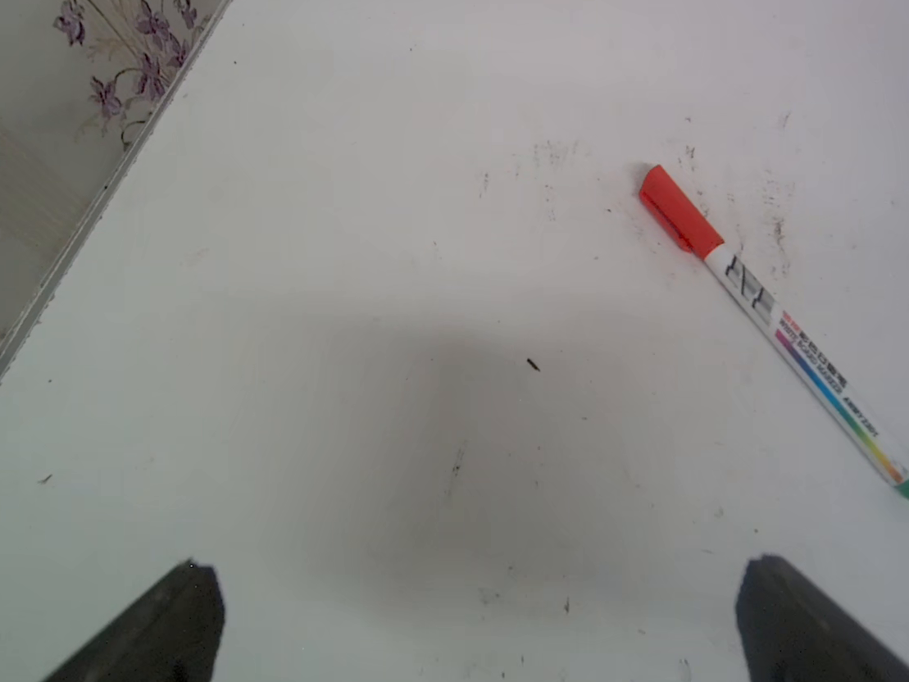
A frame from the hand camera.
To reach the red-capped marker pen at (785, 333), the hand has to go right.
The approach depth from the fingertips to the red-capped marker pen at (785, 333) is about 4.2 inches.
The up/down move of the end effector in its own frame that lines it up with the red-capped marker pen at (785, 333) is 0.8 inches down.
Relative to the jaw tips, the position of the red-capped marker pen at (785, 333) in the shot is higher.
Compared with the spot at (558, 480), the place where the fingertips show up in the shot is lower.
